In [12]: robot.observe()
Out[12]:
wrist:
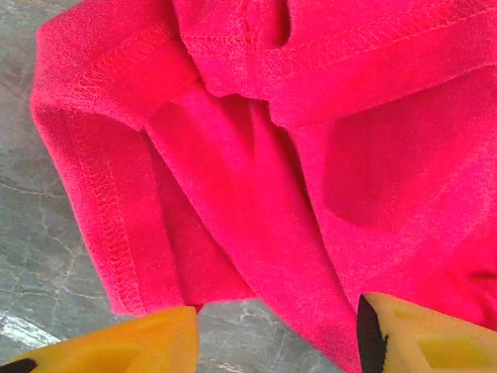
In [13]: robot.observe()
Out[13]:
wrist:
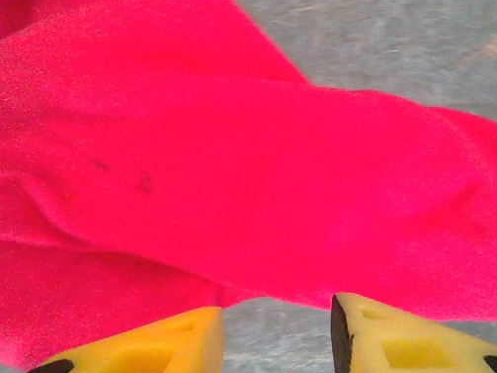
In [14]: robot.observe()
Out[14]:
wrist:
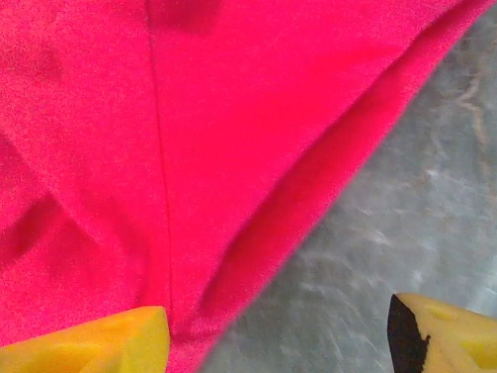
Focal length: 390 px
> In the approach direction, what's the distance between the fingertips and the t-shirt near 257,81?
3.0 inches
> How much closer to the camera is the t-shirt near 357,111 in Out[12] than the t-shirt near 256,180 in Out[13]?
4.1 inches
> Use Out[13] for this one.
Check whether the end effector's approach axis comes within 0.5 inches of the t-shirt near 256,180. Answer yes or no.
No
